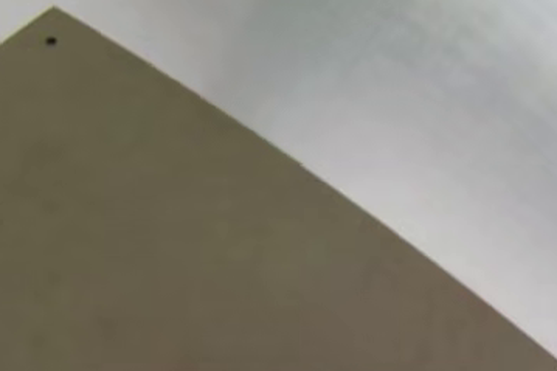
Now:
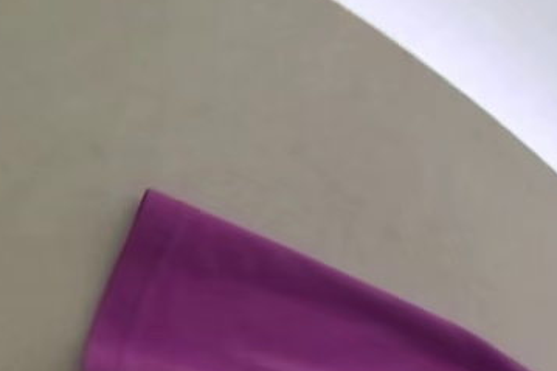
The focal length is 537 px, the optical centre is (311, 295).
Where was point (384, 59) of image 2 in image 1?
[456, 319]
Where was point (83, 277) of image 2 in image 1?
out of view
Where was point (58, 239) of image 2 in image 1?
out of view
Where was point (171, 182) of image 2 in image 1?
out of view
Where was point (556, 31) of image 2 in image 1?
out of view
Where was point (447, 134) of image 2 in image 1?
out of view
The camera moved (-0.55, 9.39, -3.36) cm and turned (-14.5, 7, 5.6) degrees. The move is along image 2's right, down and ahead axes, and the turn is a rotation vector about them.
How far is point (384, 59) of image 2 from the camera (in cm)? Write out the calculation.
Same point in image 1: (456, 319)
Lens distortion: too large to triangulate
Depth ≈ 35.1 cm
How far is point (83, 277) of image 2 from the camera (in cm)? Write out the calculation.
Same point in image 1: out of view, so can't triangulate
Depth ≈ 22.8 cm
